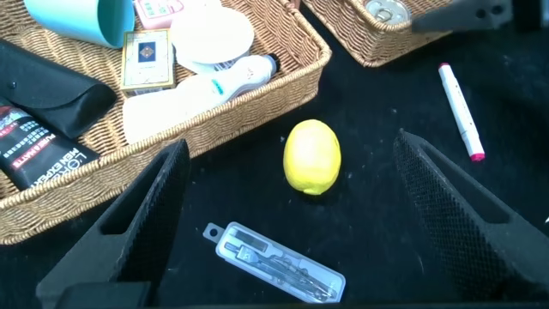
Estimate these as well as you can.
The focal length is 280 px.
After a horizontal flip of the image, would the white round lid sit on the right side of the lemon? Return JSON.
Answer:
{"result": "yes"}
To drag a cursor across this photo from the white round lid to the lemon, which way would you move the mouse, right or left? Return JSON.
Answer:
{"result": "right"}
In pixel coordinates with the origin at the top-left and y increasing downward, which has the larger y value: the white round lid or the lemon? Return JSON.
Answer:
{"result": "the lemon"}
